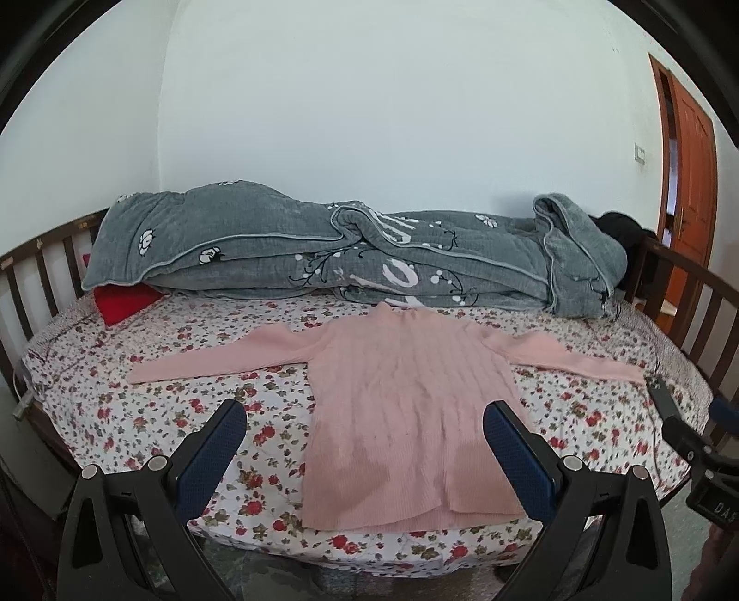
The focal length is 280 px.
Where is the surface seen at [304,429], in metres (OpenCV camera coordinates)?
(-0.086, 0.151, 0.372)

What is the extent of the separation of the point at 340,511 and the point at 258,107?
122.1 cm

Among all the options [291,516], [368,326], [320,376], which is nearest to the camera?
[291,516]

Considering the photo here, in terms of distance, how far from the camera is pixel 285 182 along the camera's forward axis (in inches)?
36.94

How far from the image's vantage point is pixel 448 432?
1.170ft

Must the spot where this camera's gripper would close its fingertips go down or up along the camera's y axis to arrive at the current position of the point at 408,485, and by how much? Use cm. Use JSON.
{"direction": "down", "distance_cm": 16.3}

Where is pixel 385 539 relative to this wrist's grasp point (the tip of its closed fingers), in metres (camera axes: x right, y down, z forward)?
(0.024, 0.222, 0.133)

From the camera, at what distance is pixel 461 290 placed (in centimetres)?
72.6

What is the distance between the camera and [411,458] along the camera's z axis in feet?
1.086

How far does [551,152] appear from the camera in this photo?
80.4 centimetres

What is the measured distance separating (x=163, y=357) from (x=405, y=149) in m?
0.971

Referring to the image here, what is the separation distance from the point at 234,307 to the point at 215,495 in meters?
0.524

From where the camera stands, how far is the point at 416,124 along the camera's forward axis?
824mm

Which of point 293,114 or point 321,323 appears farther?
point 293,114

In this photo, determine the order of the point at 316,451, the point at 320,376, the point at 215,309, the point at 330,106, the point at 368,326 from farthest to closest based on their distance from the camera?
the point at 330,106, the point at 215,309, the point at 368,326, the point at 320,376, the point at 316,451

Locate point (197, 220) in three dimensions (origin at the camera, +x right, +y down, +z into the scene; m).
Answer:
(-0.466, -0.281, 0.657)

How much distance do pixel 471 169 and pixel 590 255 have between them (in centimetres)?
52.2

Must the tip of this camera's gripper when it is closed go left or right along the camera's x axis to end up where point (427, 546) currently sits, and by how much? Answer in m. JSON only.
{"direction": "right", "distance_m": 0.073}

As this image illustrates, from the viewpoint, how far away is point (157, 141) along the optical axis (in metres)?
0.825

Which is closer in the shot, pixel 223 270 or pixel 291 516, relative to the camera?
pixel 291 516

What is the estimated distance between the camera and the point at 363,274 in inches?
27.93

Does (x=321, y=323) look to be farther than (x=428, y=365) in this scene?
Yes

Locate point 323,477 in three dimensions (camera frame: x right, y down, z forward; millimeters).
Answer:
(-51, 190, 308)

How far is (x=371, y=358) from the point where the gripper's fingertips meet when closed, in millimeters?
399

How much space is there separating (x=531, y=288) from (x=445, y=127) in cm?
64.2

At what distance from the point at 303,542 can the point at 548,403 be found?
42.0 cm

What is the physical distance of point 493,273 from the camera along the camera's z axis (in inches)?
27.46
